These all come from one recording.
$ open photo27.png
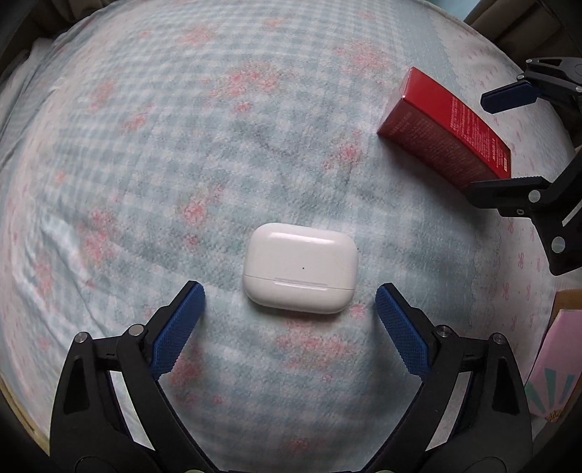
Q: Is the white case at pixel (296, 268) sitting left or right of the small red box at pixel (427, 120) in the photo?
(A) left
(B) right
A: A
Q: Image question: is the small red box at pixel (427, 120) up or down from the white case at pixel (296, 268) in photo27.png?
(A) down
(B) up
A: B
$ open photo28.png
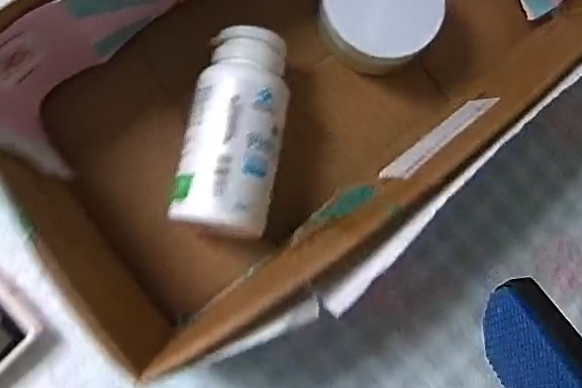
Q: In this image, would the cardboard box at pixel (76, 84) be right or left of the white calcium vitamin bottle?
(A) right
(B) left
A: B
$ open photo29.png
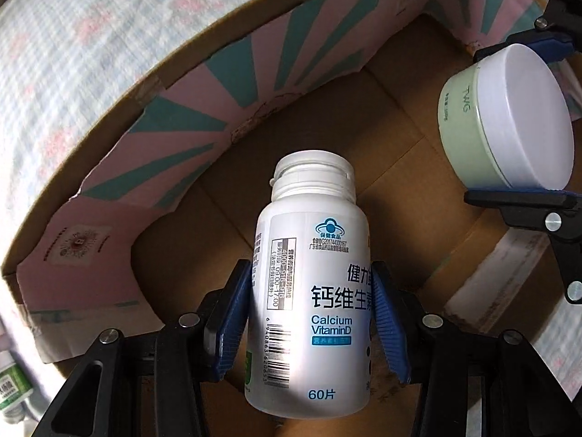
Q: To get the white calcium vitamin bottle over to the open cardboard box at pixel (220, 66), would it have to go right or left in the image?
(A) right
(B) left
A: B
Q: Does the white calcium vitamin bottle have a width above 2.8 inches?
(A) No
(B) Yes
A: A
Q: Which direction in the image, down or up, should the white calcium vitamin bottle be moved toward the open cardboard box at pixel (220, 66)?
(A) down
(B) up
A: B
